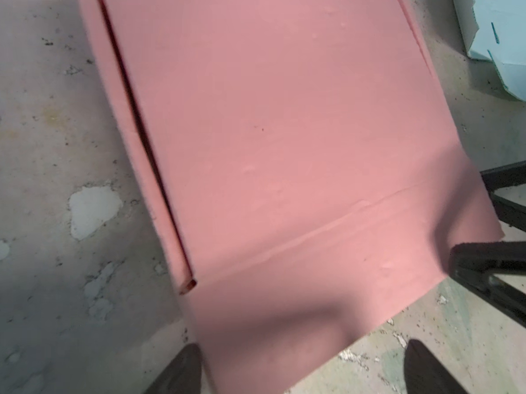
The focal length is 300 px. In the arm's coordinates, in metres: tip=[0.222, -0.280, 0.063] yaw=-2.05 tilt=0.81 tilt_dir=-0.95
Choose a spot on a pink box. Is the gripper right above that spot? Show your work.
Pink box: pixel (278, 131)
Spot straight below the gripper: (290, 350)
Gap right in the picture ≈ -0.003 m
Gap up in the picture ≈ 0.074 m
Picture right, in the arm's axes = (cos(yaw), sin(yaw)) = (cos(-2.05), sin(-2.05)) = (-0.461, -0.887)
Picture up, in the arm's axes = (-sin(yaw), cos(yaw)) = (0.887, -0.461)
Move = gap right × picture right + gap up × picture up = -0.003 × (-0.461, -0.887) + 0.074 × (0.887, -0.461) = (0.067, -0.031) m
Target = tip + move = (0.222, -0.280) + (0.067, -0.031) = (0.289, -0.311) m
Distance to move = √(0.067² + (-0.031)²) = 0.074 m
Lined up (within 0.02 m)? 0.074 ≥ 0.02, so no
